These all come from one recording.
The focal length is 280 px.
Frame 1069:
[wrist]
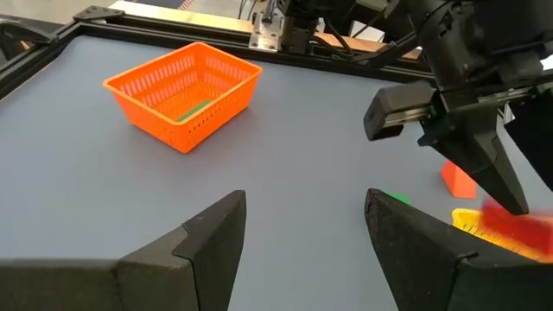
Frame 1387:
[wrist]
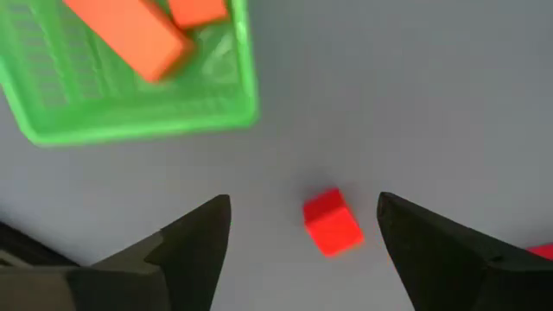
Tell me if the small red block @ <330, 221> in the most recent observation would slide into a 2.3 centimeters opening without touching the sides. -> no
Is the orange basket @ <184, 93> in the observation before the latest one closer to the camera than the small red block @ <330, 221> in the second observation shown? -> no
